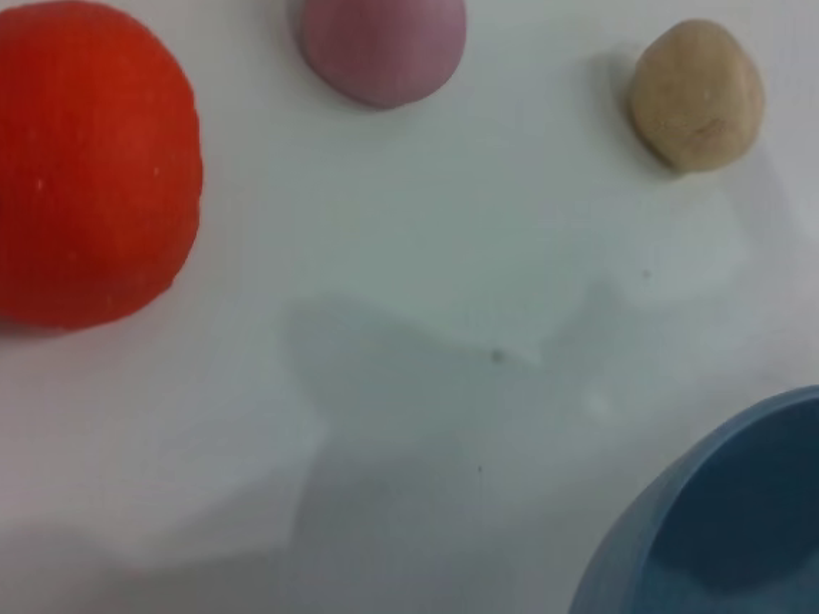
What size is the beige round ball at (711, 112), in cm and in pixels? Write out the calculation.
Actual size ≈ 6.0 cm
Edge pixels: (650, 48), (747, 150)
Size in the image = √((747 − 650)² + (150 − 48)²) = 141 px
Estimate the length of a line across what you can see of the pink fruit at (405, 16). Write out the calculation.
Actual size ≈ 5.7 cm
Edge pixels: (303, 16), (465, 16)
Size in the image = 465 − 303 = 162 px
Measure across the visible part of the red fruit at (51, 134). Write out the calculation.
Actual size ≈ 8.0 cm
Edge pixels: (51, 3), (51, 326)
Size in the image = 326 − 3 = 323 px
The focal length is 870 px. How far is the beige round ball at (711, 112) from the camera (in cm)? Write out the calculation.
Distance = focal length × actual size / size in the image = 870 × 6.0 / 141 = 37.0 cm
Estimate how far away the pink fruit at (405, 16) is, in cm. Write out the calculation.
Distance = focal length × actual size / size in the image = 870 × 5.7 / 162 = 30.6 cm
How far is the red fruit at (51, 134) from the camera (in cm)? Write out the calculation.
Distance = focal length × actual size / size in the image = 870 × 8.0 / 323 = 21.5 cm
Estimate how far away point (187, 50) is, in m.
0.298
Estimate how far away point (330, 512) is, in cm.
25.6
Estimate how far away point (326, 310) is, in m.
0.283
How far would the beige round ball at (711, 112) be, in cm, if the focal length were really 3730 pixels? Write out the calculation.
Distance = focal length × actual size / size in the image = 3730 × 6.0 / 141 = 158.7 cm
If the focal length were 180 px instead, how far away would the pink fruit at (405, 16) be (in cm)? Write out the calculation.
Distance = focal length × actual size / size in the image = 180 × 5.7 / 162 = 6.3 cm
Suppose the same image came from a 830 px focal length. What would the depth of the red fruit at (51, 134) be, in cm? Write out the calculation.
Distance = focal length × actual size / size in the image = 830 × 8.0 / 323 = 20.6 cm
